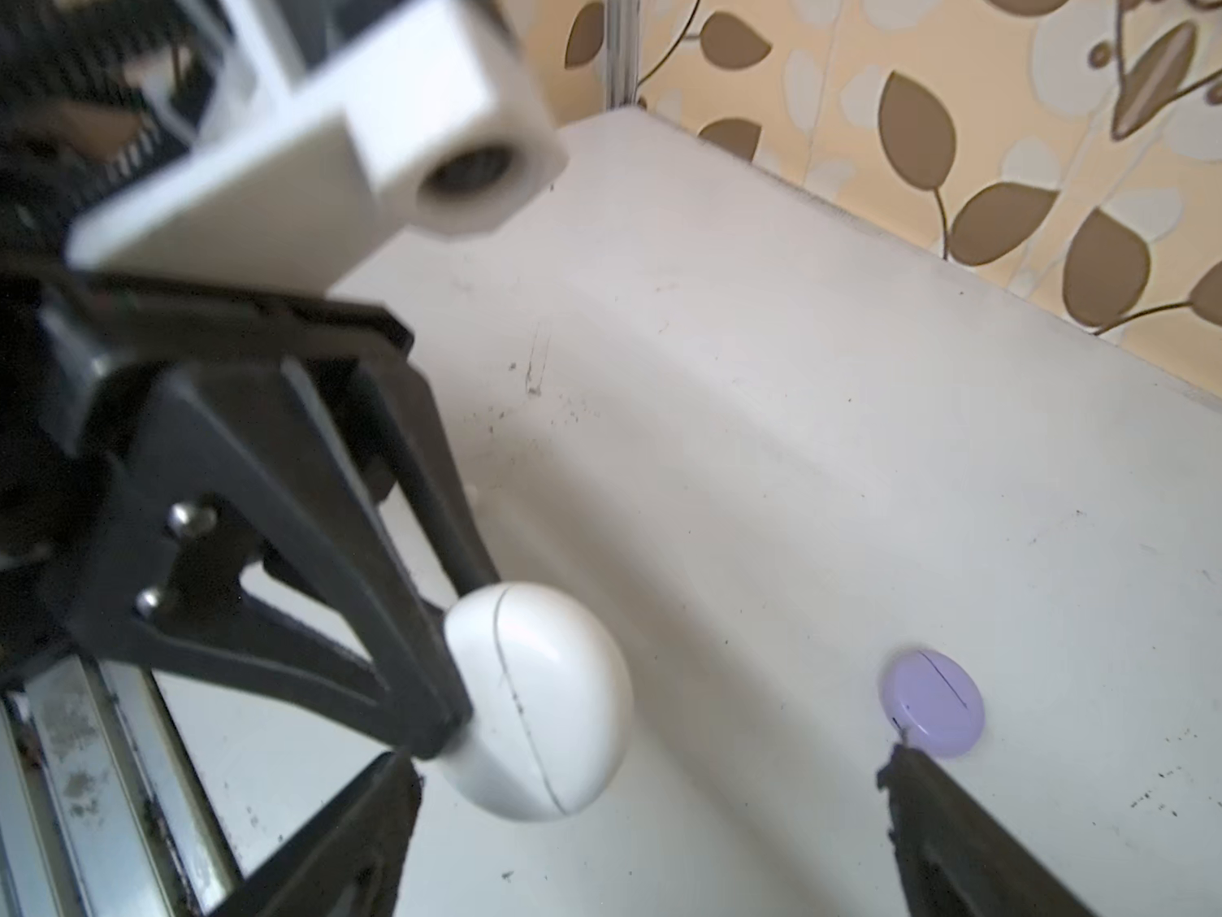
Sharing only one half of the picture, left or right, which half would mostly show the lavender charging case at (933, 702)? Right.
If the picture stays fixed, which way must the frame move to put the lavender charging case at (933, 702) in the centre, right or left? Right.
